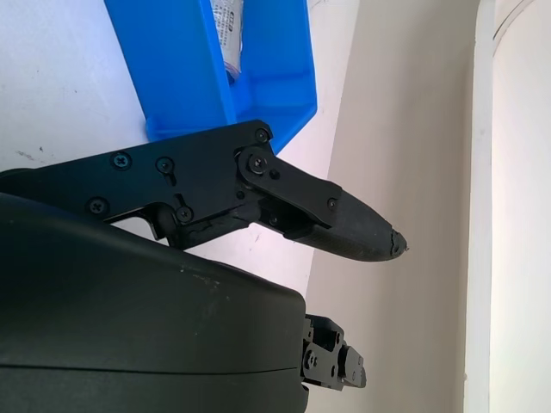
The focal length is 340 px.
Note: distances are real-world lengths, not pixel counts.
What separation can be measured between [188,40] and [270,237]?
0.254 metres

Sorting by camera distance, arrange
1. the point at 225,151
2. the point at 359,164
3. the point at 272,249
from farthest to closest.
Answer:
the point at 359,164 > the point at 272,249 > the point at 225,151

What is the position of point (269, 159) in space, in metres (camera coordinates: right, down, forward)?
(-0.003, -0.012, 0.087)

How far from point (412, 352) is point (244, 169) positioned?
46.1 centimetres

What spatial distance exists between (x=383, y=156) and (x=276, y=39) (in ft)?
1.059

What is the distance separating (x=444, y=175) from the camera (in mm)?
514

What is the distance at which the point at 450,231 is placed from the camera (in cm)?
48.6

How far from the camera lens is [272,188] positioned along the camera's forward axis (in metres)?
0.086

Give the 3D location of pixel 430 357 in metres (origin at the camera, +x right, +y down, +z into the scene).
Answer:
(0.195, 0.198, 0.443)

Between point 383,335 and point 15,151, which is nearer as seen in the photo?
point 15,151

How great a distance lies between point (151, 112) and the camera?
21.1 cm

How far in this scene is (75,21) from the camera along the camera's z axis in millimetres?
176

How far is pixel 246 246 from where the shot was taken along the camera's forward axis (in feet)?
1.141

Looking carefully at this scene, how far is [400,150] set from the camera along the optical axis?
1.794 feet

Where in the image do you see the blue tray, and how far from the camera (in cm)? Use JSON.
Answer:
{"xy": [188, 59], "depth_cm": 17.9}

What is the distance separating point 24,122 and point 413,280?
1.533 ft

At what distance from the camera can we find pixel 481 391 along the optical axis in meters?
0.339

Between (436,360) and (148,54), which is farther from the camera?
(436,360)
